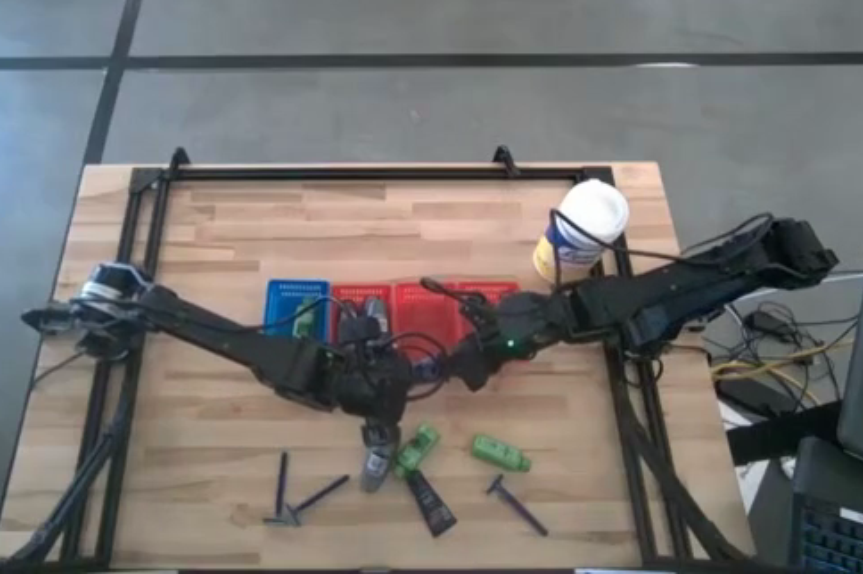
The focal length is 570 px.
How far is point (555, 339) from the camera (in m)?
0.763
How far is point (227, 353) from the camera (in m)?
0.671
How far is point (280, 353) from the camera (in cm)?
67.7
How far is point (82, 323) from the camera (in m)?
0.673
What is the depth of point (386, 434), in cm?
78.1
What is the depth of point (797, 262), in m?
0.690
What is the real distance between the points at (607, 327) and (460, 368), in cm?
19.3
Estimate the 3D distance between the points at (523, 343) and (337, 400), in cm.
26.9
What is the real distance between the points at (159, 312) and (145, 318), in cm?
1.7
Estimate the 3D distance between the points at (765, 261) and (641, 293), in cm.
13.9
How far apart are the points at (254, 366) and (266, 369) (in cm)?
1.5
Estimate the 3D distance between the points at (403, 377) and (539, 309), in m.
0.197
